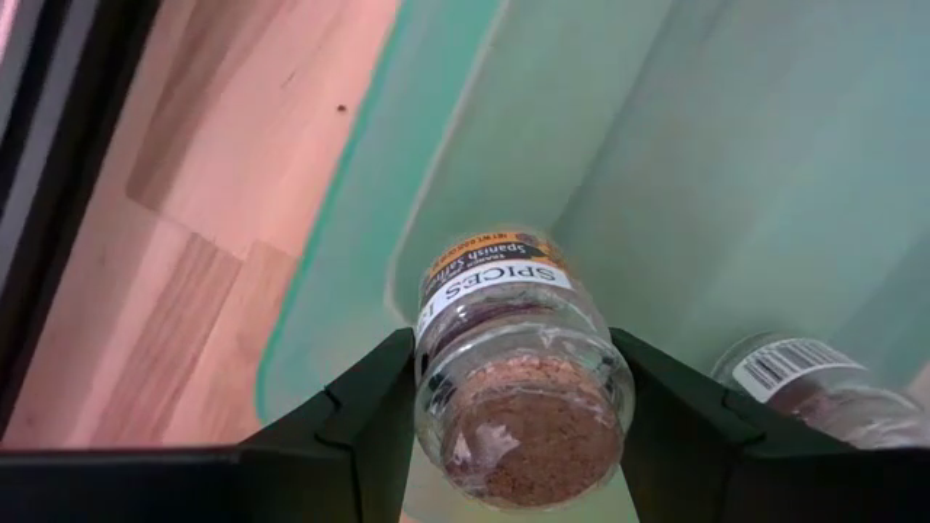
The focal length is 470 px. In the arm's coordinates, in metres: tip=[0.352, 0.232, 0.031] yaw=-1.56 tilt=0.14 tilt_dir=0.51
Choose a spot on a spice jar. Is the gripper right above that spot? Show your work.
Spice jar: pixel (512, 349)
Spot straight below the gripper: (512, 348)
Offset right in the image ≈ -0.001 m
Offset up in the image ≈ 0.014 m
Image right, in the arm's axes = (cos(yaw), sin(yaw)) = (cos(-1.56), sin(-1.56)) = (0.011, -1.000)
Image up, in the arm's axes = (-sin(yaw), cos(yaw)) = (1.000, 0.011)
Move = offset right * image right + offset up * image up = -0.001 * (0.011, -1.000) + 0.014 * (1.000, 0.011) = (0.014, 0.001) m
New position = tip + move = (0.352, 0.232) + (0.014, 0.001) = (0.366, 0.233) m
Length of the move = sqrt(0.014^2 + 0.001^2) = 0.014 m
Lined up (within 0.02 m)? 0.014 < 0.02, so yes
